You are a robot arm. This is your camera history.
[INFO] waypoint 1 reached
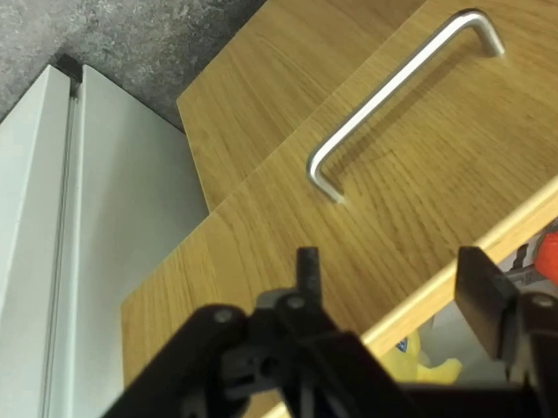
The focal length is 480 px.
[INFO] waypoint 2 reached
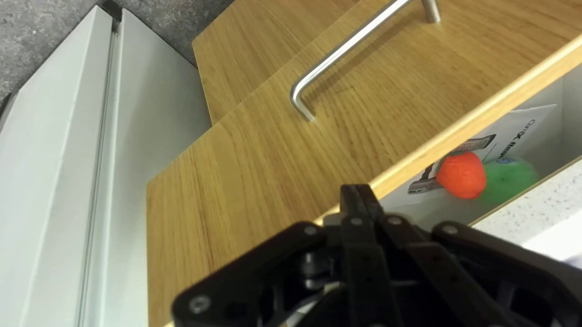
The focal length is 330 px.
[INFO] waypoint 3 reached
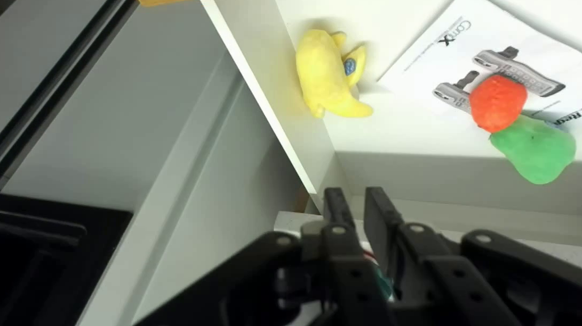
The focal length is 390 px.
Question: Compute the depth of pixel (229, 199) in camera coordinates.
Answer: 52.0 centimetres.

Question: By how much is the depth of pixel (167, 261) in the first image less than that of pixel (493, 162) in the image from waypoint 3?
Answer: 16.1 centimetres.

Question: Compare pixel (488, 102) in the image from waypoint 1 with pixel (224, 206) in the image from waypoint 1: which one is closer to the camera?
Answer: Pixel (488, 102) in the image from waypoint 1.

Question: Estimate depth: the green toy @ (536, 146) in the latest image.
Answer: 38.2 centimetres.

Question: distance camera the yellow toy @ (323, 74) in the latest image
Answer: 39.5 centimetres.

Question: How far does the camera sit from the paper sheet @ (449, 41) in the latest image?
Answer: 37.0 centimetres.

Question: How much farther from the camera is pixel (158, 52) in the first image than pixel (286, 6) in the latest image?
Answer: 51.2 centimetres.

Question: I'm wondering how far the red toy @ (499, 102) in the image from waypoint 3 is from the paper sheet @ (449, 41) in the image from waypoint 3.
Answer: 7.5 centimetres.

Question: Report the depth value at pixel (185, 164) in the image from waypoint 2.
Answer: 30.5 centimetres.

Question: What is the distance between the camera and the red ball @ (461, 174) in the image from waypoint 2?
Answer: 38.3 centimetres.

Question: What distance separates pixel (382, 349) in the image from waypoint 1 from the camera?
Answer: 20.1 centimetres.

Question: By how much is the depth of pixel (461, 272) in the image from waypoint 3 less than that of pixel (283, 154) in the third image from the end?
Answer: 19.3 centimetres.

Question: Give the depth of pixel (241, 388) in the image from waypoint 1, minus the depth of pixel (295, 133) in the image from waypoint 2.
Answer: -11.9 centimetres.

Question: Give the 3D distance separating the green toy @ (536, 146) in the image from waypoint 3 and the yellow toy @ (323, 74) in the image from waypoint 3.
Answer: 21.5 centimetres.

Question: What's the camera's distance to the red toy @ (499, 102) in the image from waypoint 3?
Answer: 37.4 centimetres.

